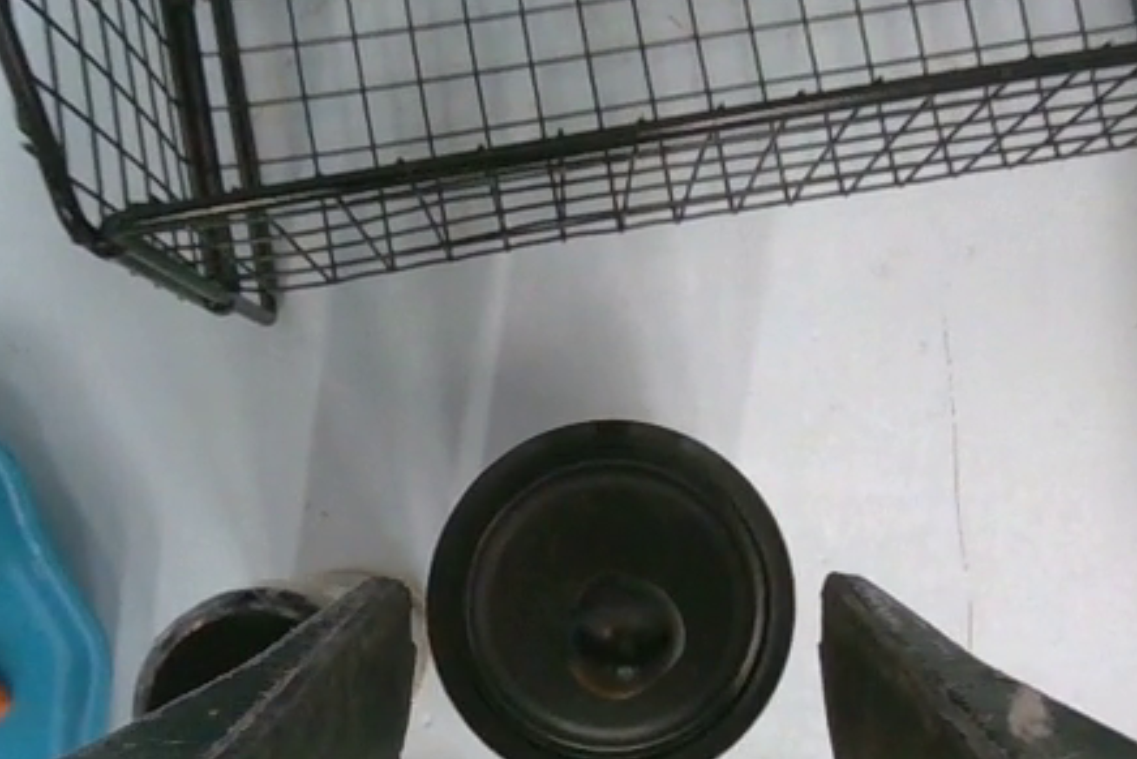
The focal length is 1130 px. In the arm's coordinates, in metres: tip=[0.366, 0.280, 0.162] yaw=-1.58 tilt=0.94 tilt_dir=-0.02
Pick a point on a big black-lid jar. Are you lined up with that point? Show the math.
Big black-lid jar: pixel (611, 606)
Spot straight below the gripper: (616, 595)
Error right in the image ≈ -0.001 m
Error up in the image ≈ -0.002 m
Image right, in the arm's axes = (cos(yaw), sin(yaw)) = (cos(-1.58), sin(-1.58)) = (-0.009, -1.000)
Image up, in the arm's axes = (-sin(yaw), cos(yaw)) = (1.000, -0.009)
Move = error right × image right + error up × image up = -0.001 × (-0.009, -1.000) + (-0.002) × (1.000, -0.009) = (-0.002, 0.001) m
Target = tip + move = (0.366, 0.280) + (-0.002, 0.001) = (0.364, 0.281) m
Distance to move = √((-0.002)² + 0.001²) = 0.002 m
Lined up (within 0.02 m)? 0.002 < 0.02, so yes
